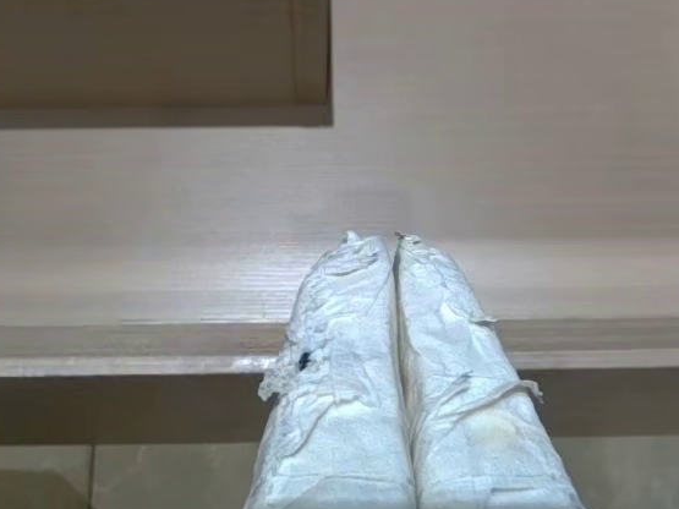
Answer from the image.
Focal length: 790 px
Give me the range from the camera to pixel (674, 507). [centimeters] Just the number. 67.5
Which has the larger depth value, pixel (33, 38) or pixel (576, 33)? pixel (576, 33)
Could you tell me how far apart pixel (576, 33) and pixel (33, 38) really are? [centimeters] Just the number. 34.7
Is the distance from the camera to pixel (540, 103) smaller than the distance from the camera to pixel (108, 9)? no
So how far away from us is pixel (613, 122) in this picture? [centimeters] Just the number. 52.7
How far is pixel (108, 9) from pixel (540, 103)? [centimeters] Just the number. 28.0
